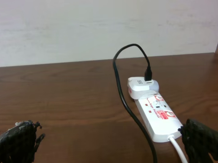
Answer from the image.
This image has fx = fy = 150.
- depth to the spot at pixel [200, 146] (m): 0.078
- the spot at pixel [100, 72] distance from the spot at pixel [200, 146] (m): 0.470
- farther-by the spot at pixel [148, 45] vs the spot at pixel [100, 72] (m): 0.087
- range to the spot at pixel [13, 146] (m): 0.069
- viewer distance to the spot at pixel [174, 10] (m): 0.561
- camera-nearest of the spot at pixel [168, 22] and the spot at pixel [54, 137]: spot at pixel [54, 137]
- the spot at pixel [168, 22] → the spot at pixel [148, 45] length (m): 0.116
- the spot at pixel [54, 137] to the spot at pixel [13, 146] dist (m): 0.251
